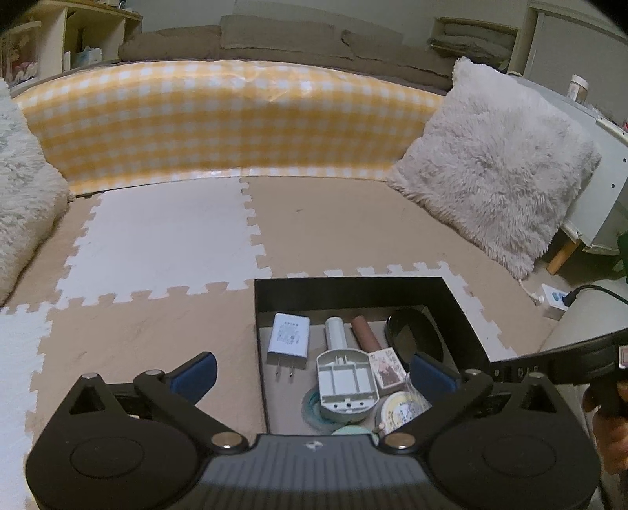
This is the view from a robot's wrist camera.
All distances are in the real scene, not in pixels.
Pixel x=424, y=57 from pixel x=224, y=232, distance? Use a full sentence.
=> The distance from pixel x=424, y=57 to pixel x=224, y=232 is 79.8 inches.
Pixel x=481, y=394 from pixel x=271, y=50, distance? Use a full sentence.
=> The distance from pixel x=481, y=394 to pixel x=271, y=50 is 64.1 inches.
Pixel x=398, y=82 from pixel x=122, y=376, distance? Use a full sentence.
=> The distance from pixel x=398, y=82 to pixel x=122, y=376 is 74.4 inches.
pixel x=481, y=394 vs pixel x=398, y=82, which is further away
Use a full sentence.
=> Between pixel x=481, y=394 and pixel x=398, y=82, the greater distance from the camera belongs to pixel x=398, y=82.
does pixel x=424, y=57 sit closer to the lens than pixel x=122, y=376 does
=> no
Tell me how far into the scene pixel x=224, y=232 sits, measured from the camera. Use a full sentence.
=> The photo places pixel x=224, y=232 at a depth of 15.8 inches.
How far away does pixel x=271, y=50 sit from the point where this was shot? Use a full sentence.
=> In this image, the depth of pixel x=271, y=50 is roughly 43.8 inches.
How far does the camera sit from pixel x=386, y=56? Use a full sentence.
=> In camera coordinates, pixel x=386, y=56 has a depth of 52.3 inches.
